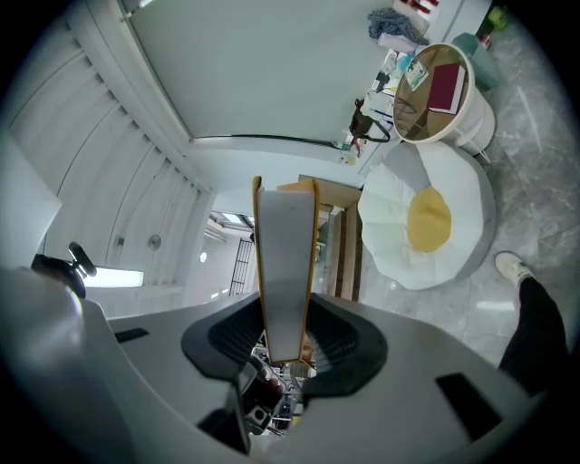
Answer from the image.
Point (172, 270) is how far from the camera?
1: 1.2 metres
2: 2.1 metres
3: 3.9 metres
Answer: 2
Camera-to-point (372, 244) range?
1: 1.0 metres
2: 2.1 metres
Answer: 1
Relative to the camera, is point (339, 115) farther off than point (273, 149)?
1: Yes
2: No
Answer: 2
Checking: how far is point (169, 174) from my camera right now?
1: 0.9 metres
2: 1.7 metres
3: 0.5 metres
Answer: 2
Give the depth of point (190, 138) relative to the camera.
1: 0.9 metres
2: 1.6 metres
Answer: 2
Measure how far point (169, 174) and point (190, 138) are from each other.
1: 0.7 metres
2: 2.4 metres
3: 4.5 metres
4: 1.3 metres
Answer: 1
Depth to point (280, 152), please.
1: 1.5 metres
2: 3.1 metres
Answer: 1
